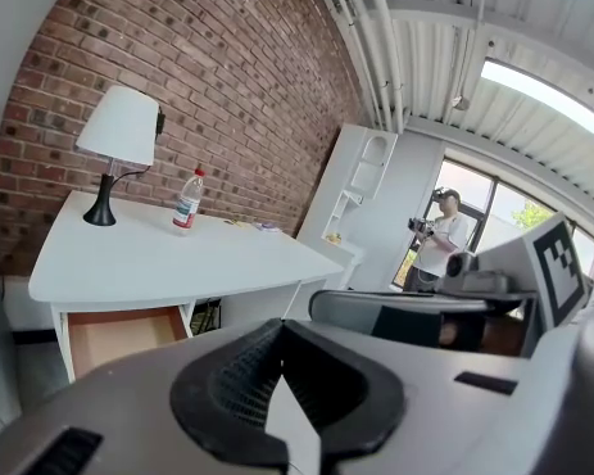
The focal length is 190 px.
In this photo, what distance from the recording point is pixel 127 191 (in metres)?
0.634

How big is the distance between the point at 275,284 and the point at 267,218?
1.031 metres

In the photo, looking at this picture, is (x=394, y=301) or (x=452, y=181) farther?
(x=452, y=181)

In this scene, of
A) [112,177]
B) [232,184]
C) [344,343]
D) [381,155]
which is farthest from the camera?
[381,155]

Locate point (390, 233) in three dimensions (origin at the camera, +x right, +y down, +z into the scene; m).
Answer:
(1.355, -0.053, 2.693)

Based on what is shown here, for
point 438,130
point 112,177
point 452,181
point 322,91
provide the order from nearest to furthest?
point 112,177, point 322,91, point 438,130, point 452,181

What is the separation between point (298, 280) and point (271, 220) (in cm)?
98.0

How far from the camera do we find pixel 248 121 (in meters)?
0.979

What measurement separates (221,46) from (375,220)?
2.695 metres

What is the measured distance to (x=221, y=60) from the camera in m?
0.672

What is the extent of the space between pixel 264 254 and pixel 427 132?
3050mm

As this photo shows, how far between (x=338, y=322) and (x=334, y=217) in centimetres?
187.0

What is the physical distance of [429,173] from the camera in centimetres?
245.8

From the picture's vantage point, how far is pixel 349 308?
108 mm

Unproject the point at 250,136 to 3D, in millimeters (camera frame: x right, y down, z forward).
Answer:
(-272, -606, 1052)

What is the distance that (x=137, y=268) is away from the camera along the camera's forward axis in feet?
1.096

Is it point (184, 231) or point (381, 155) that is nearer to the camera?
point (184, 231)

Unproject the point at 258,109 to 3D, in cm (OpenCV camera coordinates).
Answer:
(-21.8, -75.6, 99.4)

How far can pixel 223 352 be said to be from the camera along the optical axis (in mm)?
66

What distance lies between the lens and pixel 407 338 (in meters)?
0.089

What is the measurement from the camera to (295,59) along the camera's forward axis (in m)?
1.005

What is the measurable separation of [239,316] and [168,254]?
0.770m

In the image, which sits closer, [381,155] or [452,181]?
[381,155]
